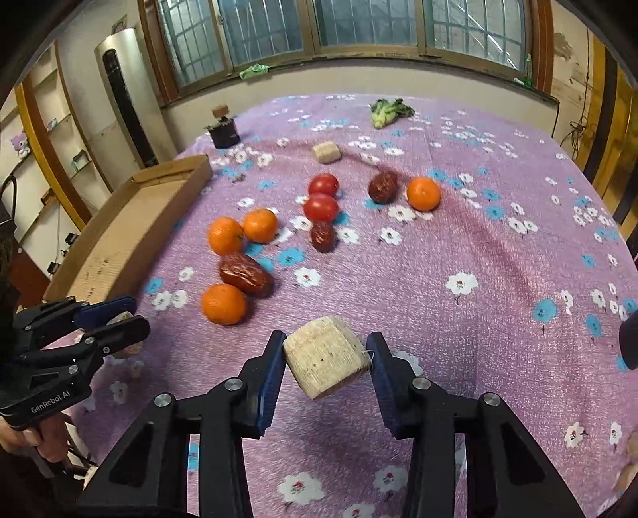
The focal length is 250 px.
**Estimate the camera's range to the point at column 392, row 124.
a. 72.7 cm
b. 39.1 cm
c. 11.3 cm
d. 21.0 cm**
b

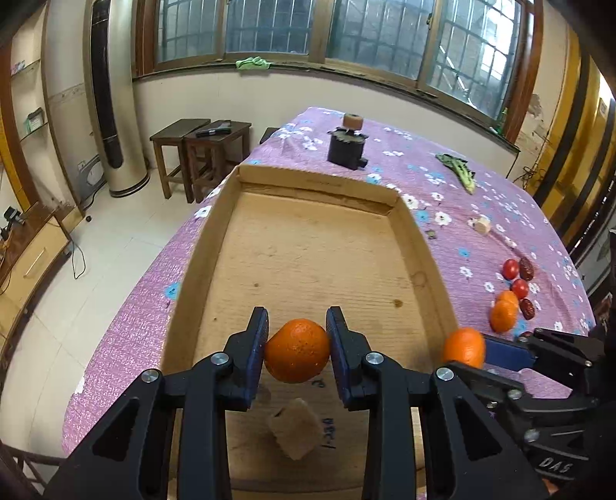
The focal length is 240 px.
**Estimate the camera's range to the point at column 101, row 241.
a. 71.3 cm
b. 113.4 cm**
b

